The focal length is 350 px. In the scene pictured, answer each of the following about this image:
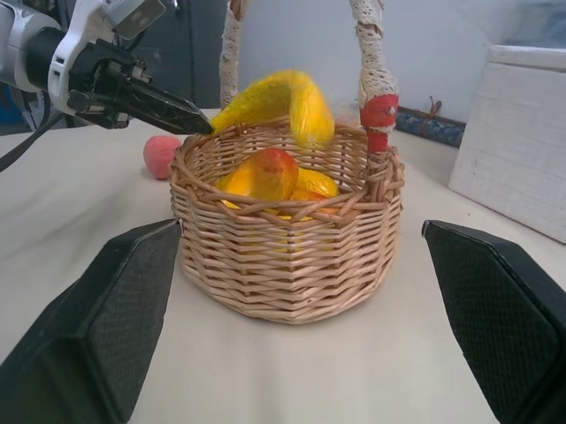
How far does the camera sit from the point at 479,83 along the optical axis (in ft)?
1.424

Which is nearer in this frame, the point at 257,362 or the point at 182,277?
the point at 257,362

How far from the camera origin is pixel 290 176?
0.320m

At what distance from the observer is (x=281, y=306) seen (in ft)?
0.812

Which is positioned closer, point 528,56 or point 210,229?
point 210,229

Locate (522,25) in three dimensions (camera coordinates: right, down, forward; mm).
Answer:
(295, -226, 420)

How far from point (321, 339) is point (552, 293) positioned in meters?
0.203

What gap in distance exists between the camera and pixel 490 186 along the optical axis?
44.1cm

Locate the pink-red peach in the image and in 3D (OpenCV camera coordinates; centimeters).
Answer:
[163, 155], at (-15.2, -7.3, 46.0)

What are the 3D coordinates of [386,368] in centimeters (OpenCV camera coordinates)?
(7.1, 10.4, 22.8)

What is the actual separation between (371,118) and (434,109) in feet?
1.952

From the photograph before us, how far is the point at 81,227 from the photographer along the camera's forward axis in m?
0.376

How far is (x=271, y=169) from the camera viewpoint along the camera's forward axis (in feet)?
1.001

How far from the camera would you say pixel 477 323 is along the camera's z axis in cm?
7.4

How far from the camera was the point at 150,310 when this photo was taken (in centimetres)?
7.7

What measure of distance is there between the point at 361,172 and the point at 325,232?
149mm

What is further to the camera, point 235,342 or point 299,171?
point 299,171

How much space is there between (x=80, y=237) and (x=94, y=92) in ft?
0.565
